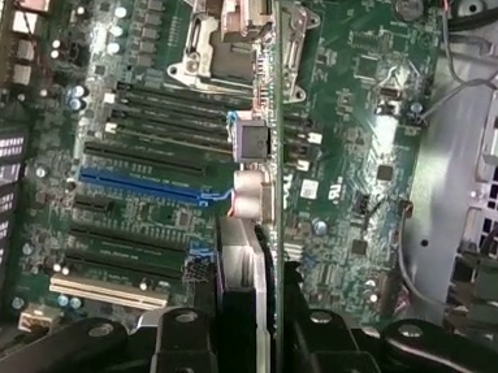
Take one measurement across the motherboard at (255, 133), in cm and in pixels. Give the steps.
Real span: about 30.1 cm
Edges: (10, 97), (415, 157)
Span in pixels = sqrt((415 - 10)^2 + (157 - 97)^2) = 409 px
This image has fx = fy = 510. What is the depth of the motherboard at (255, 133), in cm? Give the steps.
Depth = focal length * real span / span in pixels = 510 * 30.1 / 409 = 37.5 cm
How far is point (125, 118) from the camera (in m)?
0.375
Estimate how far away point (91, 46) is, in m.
0.378
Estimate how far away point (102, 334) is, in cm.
10.0
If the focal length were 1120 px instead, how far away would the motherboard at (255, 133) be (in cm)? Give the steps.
Depth = focal length * real span / span in pixels = 1120 * 30.1 / 409 = 82.4 cm
